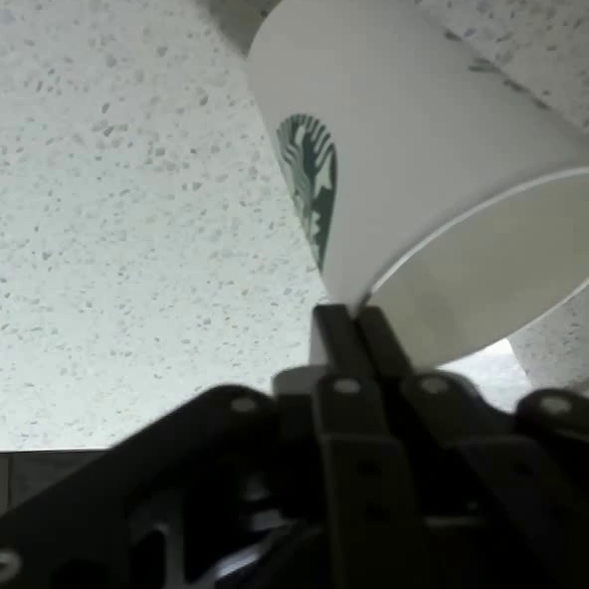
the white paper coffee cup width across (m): 0.06
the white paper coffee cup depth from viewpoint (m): 0.16
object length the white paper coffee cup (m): 0.11
